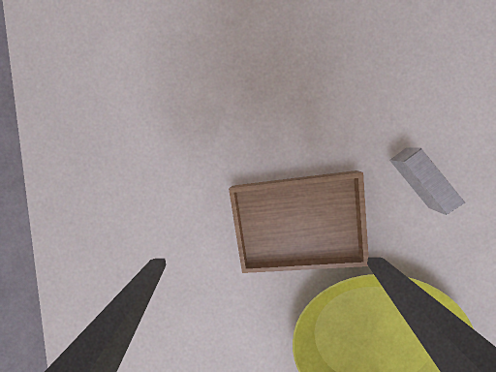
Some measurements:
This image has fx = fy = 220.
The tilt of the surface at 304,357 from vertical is 52°.
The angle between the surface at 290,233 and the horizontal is 0°.
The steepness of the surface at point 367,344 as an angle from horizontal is 0°.
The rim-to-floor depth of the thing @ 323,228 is 1.1 cm.
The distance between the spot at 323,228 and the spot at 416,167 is 8.8 cm.
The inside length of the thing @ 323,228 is 10.7 cm.
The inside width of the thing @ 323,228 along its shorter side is 7.6 cm.
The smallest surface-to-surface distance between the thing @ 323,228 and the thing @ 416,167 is 2.7 cm.
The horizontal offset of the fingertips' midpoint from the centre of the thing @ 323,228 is 2.6 cm.
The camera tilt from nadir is 13°.
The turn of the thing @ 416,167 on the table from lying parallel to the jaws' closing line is 49°.
